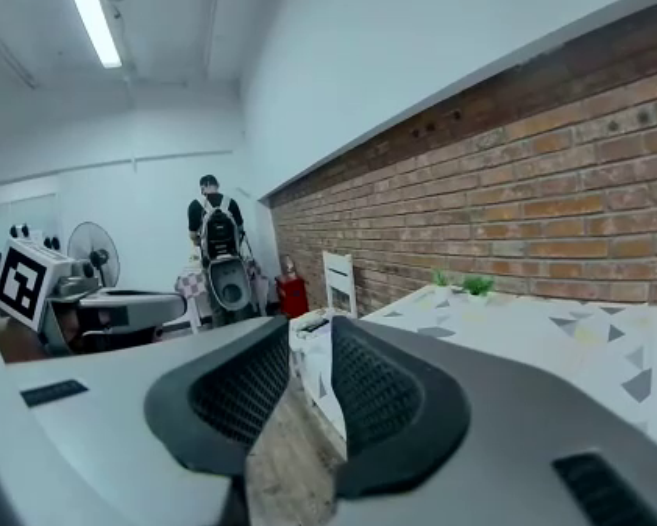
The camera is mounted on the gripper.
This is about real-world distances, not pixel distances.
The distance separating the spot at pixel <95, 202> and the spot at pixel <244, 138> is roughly 2.01 metres.
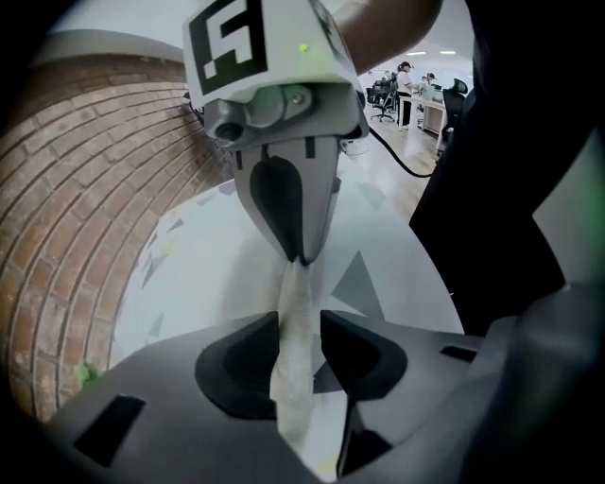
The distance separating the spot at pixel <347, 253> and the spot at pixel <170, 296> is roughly 0.27 metres.
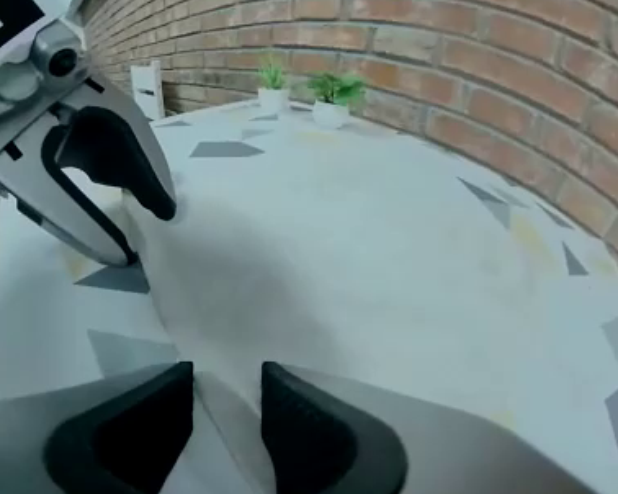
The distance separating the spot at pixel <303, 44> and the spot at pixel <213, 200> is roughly 0.47 metres.
